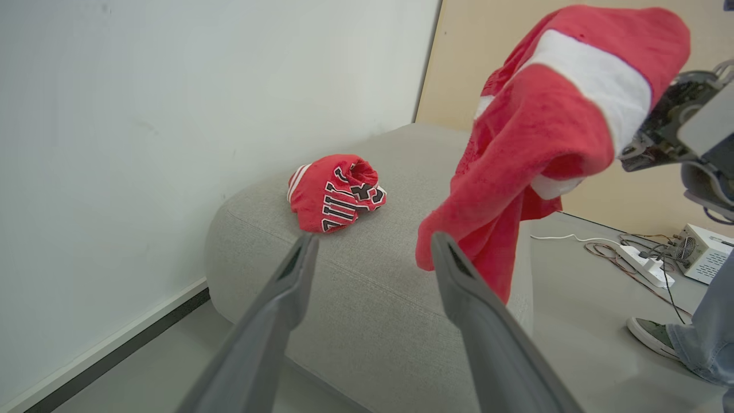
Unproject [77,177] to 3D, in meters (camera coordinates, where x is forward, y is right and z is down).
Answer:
(0.385, -0.418, -0.059)

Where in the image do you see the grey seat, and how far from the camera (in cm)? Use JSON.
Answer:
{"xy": [373, 299], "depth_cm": 37.9}

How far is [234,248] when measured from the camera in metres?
0.460

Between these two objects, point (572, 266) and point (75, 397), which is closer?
point (75, 397)

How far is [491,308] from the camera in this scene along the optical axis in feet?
0.235

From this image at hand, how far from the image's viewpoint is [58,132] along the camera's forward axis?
0.348m

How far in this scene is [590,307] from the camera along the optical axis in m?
0.899

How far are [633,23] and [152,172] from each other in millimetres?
622

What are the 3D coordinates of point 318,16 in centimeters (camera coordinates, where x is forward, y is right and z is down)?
(69.0, -12.1, -50.7)

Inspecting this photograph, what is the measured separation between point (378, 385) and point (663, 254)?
1502 mm

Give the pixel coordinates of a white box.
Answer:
(705, 252)

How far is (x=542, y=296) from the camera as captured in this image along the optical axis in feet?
3.020

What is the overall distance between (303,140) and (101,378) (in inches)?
27.55

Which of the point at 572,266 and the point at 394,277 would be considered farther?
the point at 572,266

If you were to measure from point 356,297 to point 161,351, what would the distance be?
48.6 cm

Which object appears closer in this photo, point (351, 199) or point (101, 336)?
point (351, 199)

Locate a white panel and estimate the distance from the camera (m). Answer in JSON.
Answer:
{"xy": [596, 70], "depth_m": 0.128}

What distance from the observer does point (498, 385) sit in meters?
0.058

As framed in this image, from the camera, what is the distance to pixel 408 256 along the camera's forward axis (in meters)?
0.409

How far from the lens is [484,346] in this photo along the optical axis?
0.214ft
